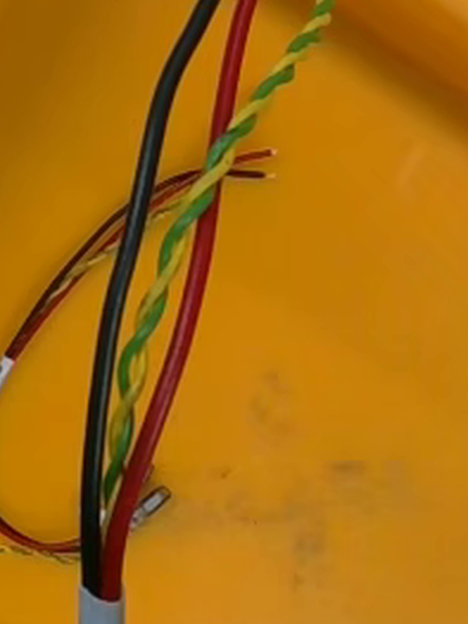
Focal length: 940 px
> In three-dimensional space, how far apart are point 250,257 and point 345,622? Roughly is fine. Spell it out.
thirteen centimetres
> Can you tell if point 257,527 is more than 20 centimetres away from the camera?
yes
> How far does point 257,527 sit from point 352,167? Roughly is fine. Spell it out.
twelve centimetres
> How much distance separates the camera from point 24,603? Roughly is fine. Spell it out.
thirty-one centimetres
> Along the viewing direction, how far away is point 250,257? Roughly is fine. Spell it out.
twenty-eight centimetres
> Okay, point 352,167 versus point 345,622: which one's closer to the camera?
point 352,167
> What's the range from the camera to point 397,119? Roughly is fine. Spell it out.
twenty-seven centimetres
> Give me the range from the camera to point 428,428. Roughly is fine. Spell it out.
thirty centimetres
